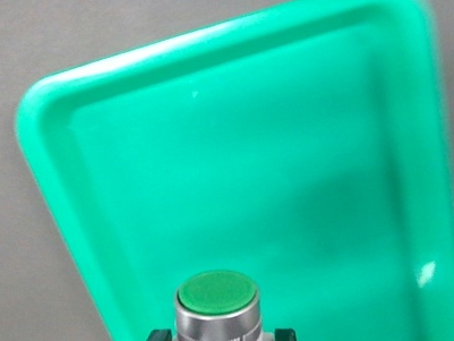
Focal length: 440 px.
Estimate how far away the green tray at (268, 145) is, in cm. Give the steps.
Actual size ≈ 26.9 cm
Edge pixels: (65, 239), (452, 182)
Size in the image = √((452 − 65)² + (239 − 182)²) = 391 px
Depth = focal length × actual size / size in the image = 440 × 26.9 / 391 = 30.3 cm
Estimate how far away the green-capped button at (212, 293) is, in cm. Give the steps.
Actual size ≈ 2.4 cm
Edge pixels: (178, 293), (254, 293)
Size in the image = 254 − 178 = 76 px
Depth = focal length × actual size / size in the image = 440 × 2.4 / 76 = 13.9 cm
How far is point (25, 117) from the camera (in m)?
0.27
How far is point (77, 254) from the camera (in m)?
0.30
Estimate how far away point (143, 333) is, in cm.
34.6
